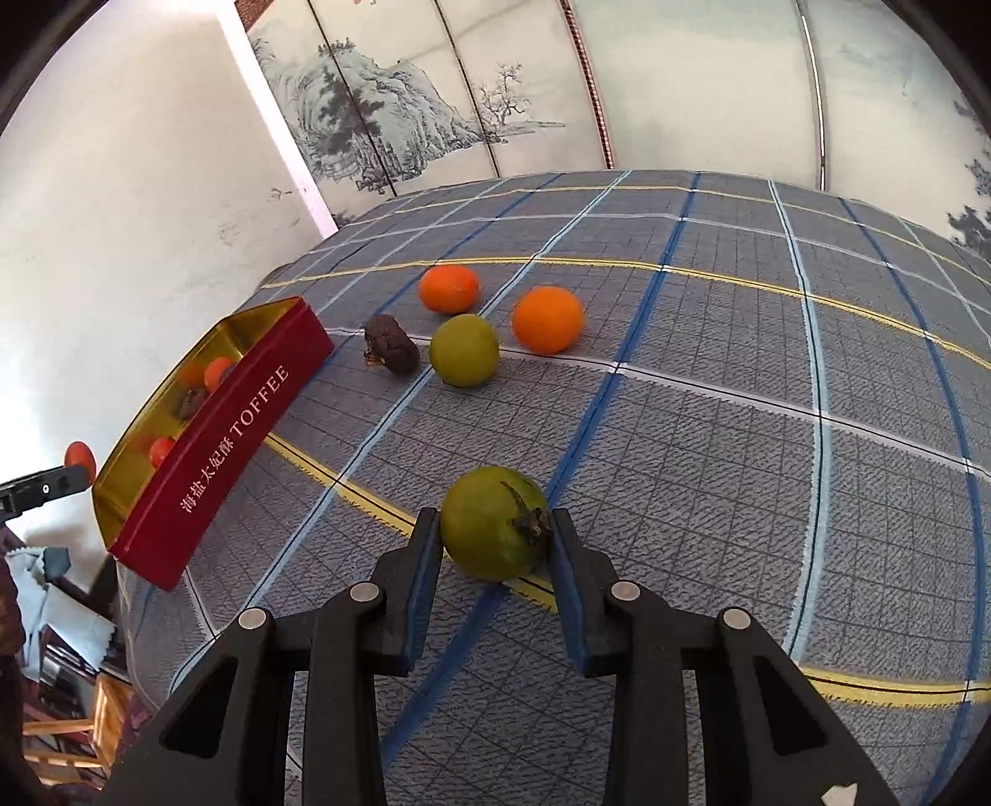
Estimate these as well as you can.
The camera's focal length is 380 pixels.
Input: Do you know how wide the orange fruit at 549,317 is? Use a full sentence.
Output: The span of the orange fruit at 549,317 from edge to edge is 37 mm.
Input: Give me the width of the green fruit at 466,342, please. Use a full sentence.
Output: The green fruit at 466,342 is approximately 35 mm in width.
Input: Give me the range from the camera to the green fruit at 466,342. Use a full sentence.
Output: The camera is separated from the green fruit at 466,342 by 181 mm.
